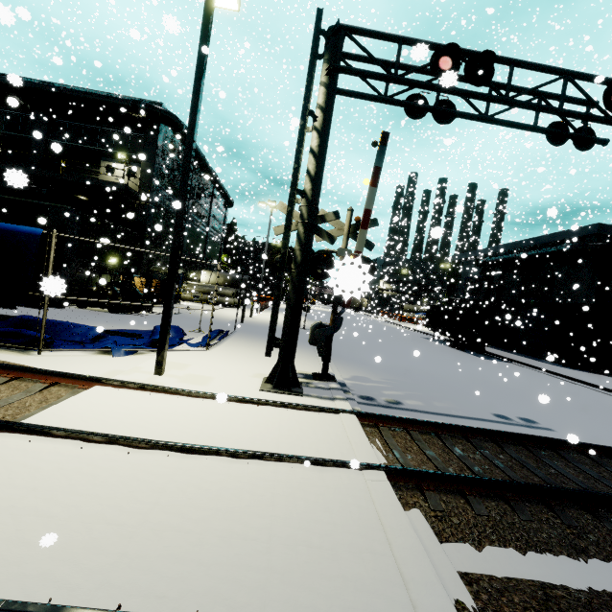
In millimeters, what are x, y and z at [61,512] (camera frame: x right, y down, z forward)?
(-2353, 1996, 2961)

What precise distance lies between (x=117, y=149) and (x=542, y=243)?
35.6 metres

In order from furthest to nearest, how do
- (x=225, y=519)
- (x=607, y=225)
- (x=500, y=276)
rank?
(x=500, y=276)
(x=607, y=225)
(x=225, y=519)

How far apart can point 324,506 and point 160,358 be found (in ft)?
17.4

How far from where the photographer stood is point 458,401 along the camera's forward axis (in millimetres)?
10097

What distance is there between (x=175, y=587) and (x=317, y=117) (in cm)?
851

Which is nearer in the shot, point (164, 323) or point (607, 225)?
point (164, 323)

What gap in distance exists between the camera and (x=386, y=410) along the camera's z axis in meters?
8.15

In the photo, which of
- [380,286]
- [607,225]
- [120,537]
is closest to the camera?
[120,537]

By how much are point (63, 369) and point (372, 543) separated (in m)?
7.56

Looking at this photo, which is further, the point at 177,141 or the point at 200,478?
the point at 177,141

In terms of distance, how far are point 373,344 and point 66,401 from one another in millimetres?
17945

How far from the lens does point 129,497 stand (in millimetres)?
3283

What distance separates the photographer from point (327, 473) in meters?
4.32

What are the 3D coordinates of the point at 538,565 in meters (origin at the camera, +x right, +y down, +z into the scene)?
(2.71, 3.03, 3.57)

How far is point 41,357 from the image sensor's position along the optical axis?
25.5 ft

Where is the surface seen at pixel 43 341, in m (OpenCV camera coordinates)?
(-6.68, 0.90, 7.82)

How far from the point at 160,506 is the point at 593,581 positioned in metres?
4.89

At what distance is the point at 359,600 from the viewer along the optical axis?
2.54 meters

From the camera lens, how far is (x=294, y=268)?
7591mm

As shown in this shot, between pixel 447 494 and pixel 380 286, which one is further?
pixel 380 286

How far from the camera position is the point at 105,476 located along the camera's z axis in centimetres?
356

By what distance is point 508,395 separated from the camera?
12041mm
